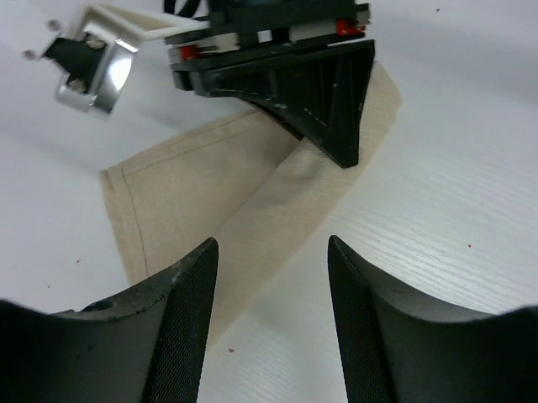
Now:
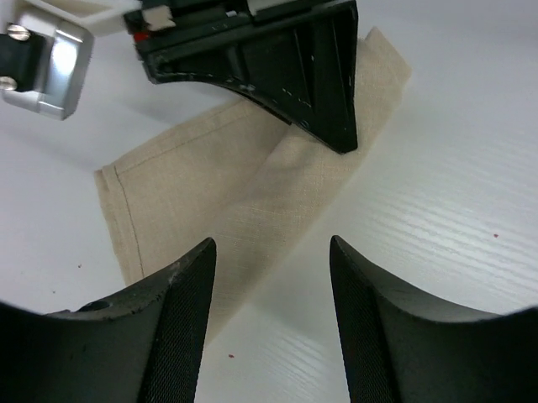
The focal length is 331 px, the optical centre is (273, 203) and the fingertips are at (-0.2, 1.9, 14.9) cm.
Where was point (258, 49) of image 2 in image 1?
[289, 74]
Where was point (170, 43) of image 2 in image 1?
[226, 63]
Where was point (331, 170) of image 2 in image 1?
[336, 183]
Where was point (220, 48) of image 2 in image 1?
[264, 70]
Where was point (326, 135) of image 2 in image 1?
[335, 151]
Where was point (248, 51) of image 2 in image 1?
[282, 72]
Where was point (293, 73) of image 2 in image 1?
[314, 96]
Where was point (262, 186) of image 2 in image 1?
[274, 193]
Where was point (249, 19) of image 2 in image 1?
[291, 48]
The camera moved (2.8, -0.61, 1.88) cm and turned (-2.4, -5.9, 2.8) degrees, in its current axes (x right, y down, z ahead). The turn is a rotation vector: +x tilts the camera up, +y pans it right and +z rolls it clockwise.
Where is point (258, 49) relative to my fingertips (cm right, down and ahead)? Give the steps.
Same point in image 1: (289, 74)
Lens distortion: small
Corrected for the turn = (289, 74) rotated by (2.4, 5.9, -2.8) degrees = (317, 55)
Shift in x = 317 - 258 = 59 px
Pixels from centre = 317 - 273 = 44 px
Depth = (focal length * move right - pixels from centre * move ahead) / shift = (331 * 2.8 - 44 * 1.88) / 59 = (926.8 - 82.72) / 59 = 844.08 / 59 = 14.3 cm
Right of the camera = (x - centre x) * depth / focal length = (258 - 273) * 14.3 / 331 = -0.6 cm
Down from the camera = (y - centre y) * depth / focal length = (49 - 203) * 14.3 / 331 = -6.7 cm
From the fingertips = (right, down, depth) - fingertips = (-0.6, -6.7, 14.3) - (-0.2, 1.9, 14.9) = (-0.4, -8.6, -0.6) cm
Between the fingers? no
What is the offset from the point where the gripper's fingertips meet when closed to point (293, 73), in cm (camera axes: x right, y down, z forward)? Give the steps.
Same point in image 1: (314, 96)
Lens distortion: small
Corrected for the turn = (314, 96) rotated by (2.4, 5.9, -2.8) degrees = (344, 76)
Shift in x = 344 - 293 = 51 px
Pixels from centre = 344 - 273 = 71 px
Depth = (focal length * move right - pixels from centre * move ahead) / shift = (331 * 2.8 - 71 * 1.88) / 51 = (926.8 - 133.48) / 51 = 793.32 / 51 = 15.6 cm
Right of the camera = (x - centre x) * depth / focal length = (293 - 273) * 15.6 / 331 = 0.9 cm
Down from the camera = (y - centre y) * depth / focal length = (73 - 203) * 15.6 / 331 = -6.1 cm
From the fingertips = (right, down, depth) - fingertips = (0.9, -6.1, 15.6) - (-0.2, 1.9, 14.9) = (1.1, -8.0, 0.7) cm
Between the fingers? no
